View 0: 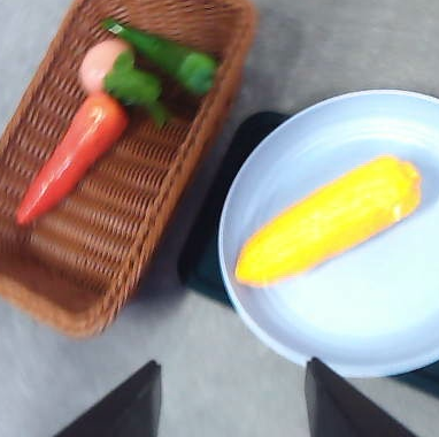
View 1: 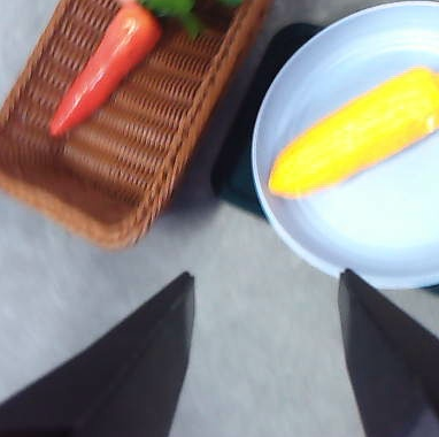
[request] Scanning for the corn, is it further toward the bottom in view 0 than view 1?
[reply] Yes.
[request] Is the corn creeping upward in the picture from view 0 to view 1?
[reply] Yes.
